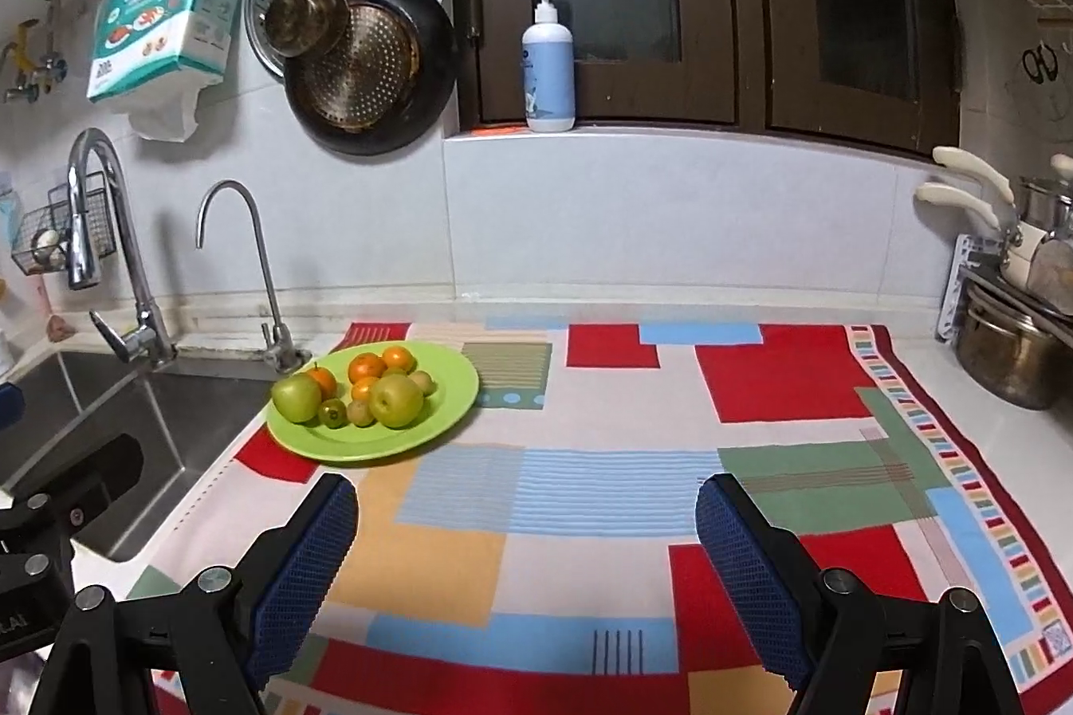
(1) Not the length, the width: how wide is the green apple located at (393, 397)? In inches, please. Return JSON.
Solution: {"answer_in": 1.9}
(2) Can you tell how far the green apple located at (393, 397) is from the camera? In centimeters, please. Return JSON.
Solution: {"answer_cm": 42.3}
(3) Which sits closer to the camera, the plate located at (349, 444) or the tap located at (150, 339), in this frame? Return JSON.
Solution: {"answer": "plate"}
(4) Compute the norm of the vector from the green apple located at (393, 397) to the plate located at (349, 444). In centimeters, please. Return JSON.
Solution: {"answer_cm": 5.9}
